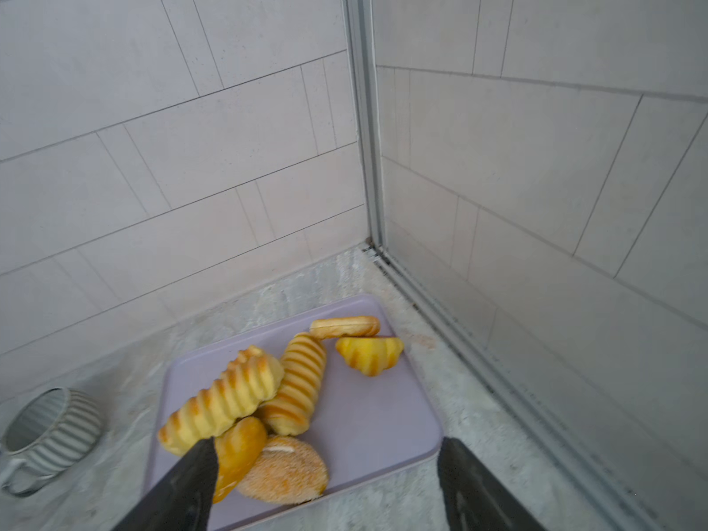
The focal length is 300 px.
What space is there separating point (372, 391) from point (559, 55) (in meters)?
0.377

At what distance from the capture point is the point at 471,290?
0.474m

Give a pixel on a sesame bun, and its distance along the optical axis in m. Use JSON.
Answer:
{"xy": [284, 474], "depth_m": 0.296}

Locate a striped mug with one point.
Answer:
[49, 428]

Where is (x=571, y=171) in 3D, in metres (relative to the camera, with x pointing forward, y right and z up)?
(0.293, 0.191, 0.076)

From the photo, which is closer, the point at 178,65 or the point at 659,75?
the point at 659,75

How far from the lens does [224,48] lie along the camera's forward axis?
42.4 cm

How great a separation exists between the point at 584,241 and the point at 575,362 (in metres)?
0.136

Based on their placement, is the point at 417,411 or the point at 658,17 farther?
the point at 417,411

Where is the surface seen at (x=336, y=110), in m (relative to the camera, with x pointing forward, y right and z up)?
(0.535, -0.036, 0.249)

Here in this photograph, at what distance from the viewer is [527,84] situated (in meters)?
0.302

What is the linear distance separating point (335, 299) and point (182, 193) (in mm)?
315

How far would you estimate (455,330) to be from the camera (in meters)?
0.511

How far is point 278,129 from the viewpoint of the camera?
507mm

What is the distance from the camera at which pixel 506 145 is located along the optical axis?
34.0 cm

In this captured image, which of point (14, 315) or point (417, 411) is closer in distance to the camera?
point (417, 411)

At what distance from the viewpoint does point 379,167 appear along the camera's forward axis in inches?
23.26

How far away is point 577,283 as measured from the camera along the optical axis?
321 mm

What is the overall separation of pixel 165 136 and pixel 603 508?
679 millimetres
